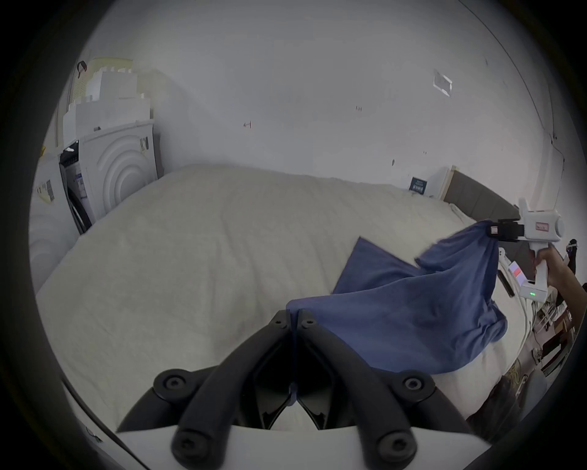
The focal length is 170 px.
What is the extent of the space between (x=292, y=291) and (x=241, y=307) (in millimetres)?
92

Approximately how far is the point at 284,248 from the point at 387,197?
2.347ft

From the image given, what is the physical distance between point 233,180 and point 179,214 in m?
0.343

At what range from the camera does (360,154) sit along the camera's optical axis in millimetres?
977

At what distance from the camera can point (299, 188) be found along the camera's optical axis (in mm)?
738

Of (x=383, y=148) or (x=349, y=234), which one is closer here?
(x=349, y=234)

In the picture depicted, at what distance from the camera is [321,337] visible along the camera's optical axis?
0.075 metres

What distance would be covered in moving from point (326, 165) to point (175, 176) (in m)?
0.870

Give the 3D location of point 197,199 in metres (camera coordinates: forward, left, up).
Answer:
(0.531, 0.331, 0.127)

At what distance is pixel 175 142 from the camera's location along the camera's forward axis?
0.832m

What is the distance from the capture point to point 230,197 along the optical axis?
568 mm

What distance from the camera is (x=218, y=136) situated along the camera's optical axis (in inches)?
33.75

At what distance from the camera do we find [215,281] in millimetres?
286

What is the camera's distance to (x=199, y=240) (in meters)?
0.364

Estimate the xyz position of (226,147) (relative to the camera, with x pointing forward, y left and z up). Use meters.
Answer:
(0.902, 0.403, 0.529)

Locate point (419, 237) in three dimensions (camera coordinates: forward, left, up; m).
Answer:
(0.523, -0.450, -0.006)

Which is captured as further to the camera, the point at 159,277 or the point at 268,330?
the point at 159,277

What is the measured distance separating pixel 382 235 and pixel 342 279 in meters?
0.256

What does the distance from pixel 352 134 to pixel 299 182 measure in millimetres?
506

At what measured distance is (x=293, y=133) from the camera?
2.918 feet

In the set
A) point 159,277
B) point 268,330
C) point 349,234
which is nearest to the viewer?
point 268,330

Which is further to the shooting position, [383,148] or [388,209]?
[383,148]

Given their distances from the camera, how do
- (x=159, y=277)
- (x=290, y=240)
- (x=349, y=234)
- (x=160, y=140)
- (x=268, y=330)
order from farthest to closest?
(x=160, y=140)
(x=349, y=234)
(x=290, y=240)
(x=159, y=277)
(x=268, y=330)
